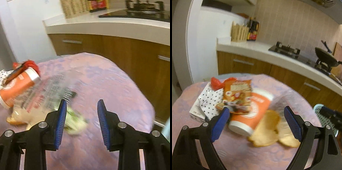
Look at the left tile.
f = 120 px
- nearest to cam (the green-white crumpled scrap seen at <76, 123>|the kitchen counter seen at <120, 25>): green-white crumpled scrap
- the spot at pixel <66, 54> depth from viewpoint (meters): 0.647
- the cup seen at <18, 87> camera range (meters): 0.231
- real distance the cup seen at <18, 87> to the green-white crumpled scrap seen at <76, 123> (meters): 0.158
- farther object (the spot at pixel <146, 61> | the spot at pixel <131, 164>): spot at pixel <146, 61>
- greater camera distance (the spot at pixel <88, 60>, the spot at pixel <51, 20>): spot at pixel <51, 20>
